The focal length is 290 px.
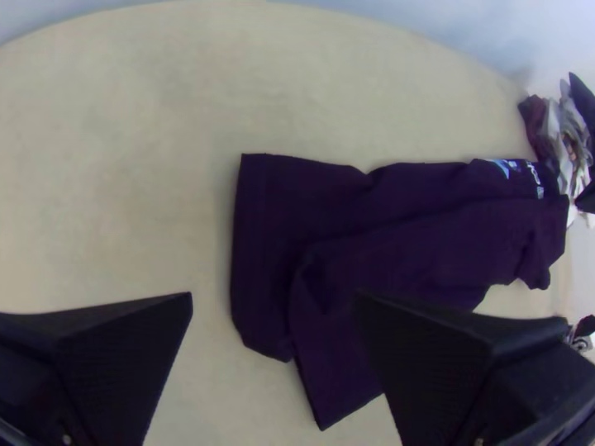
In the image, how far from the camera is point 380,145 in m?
0.28

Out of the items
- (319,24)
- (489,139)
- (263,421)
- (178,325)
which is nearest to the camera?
(178,325)

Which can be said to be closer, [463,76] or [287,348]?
[287,348]

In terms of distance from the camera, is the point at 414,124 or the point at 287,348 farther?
the point at 414,124

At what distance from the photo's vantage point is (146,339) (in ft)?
0.23

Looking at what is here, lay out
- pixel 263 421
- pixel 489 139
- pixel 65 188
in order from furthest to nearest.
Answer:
1. pixel 489 139
2. pixel 263 421
3. pixel 65 188

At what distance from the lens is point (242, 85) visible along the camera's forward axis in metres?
0.23

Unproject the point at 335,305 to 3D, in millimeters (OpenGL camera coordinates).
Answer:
(29, -61, -204)

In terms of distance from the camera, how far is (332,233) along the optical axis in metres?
0.21

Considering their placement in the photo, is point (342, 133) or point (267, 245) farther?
point (342, 133)

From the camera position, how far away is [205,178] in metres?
0.20

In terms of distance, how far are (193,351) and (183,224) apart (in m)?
0.09

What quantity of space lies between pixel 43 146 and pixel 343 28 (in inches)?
13.67

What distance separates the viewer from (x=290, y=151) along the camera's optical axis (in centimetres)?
23.5

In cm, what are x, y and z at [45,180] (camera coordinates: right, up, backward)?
(-19.1, 3.4, -15.3)

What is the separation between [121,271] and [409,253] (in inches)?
8.96

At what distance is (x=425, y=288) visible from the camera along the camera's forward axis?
24.6 centimetres

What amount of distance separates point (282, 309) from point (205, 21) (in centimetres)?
27.6

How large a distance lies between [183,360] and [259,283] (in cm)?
8.2

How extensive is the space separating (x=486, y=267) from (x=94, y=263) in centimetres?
38.7

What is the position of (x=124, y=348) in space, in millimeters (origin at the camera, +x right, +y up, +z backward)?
(-43, -32, -57)

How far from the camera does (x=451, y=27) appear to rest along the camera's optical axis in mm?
400

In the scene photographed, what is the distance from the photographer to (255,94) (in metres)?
0.23
